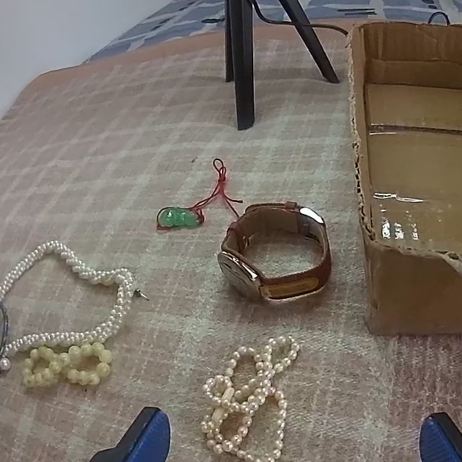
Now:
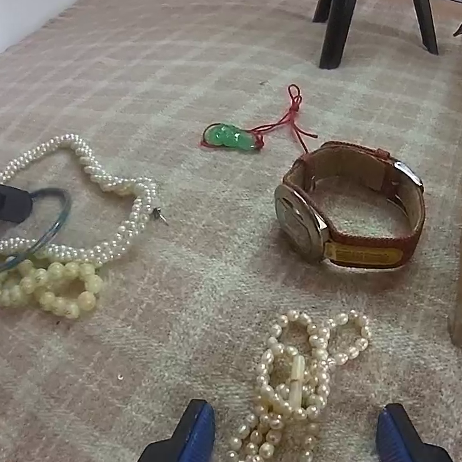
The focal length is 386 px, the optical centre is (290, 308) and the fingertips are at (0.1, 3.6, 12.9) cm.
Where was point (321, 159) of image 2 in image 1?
[247, 222]
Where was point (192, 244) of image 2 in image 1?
[169, 310]
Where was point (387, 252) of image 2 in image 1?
[305, 281]
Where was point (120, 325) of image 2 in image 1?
[132, 380]
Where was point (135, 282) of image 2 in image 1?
[136, 347]
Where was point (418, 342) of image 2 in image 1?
[344, 338]
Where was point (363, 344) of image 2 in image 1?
[292, 354]
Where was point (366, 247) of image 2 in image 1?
[289, 282]
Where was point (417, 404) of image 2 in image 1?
[354, 381]
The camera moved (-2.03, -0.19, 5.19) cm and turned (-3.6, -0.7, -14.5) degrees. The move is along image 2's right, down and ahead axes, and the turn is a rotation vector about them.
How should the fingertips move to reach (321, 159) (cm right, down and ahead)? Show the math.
Same point in image 1: (247, 222)
Lens distortion: too large to triangulate
Estimated depth ~ 15.4 cm
Right of the camera ~ 1.3 cm
Down from the camera ~ -6.3 cm
Offset = (right, down, depth) - fingertips = (1.3, -6.3, 15.4) - (0.1, 3.6, 12.9) = (1.2, -9.9, 2.5) cm
Between the fingers? no
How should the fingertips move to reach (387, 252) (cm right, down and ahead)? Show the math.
Same point in image 1: (305, 281)
Lens distortion: small
With the camera's turn undone = (305, 281) rotated by (3.6, 0.7, 14.5) degrees = (319, 262)
Disparity in x = 319 - 387 = -68 px
Pixels from centre = 319 - 290 = 29 px
Depth = (focal length * move right - pixels from centre * move ahead) / disparity = (386 * (-2.03) - 29 * 5.19) / (-68) = (-783.58 - 150.51) / (-68) = -934.09 / (-68) = 13.7 cm
Right of the camera ~ 3.6 cm
Down from the camera ~ -2.1 cm
Offset = (right, down, depth) - fingertips = (3.6, -2.1, 13.7) - (0.1, 3.6, 12.9) = (3.5, -5.7, 0.8) cm
Between the fingers? no
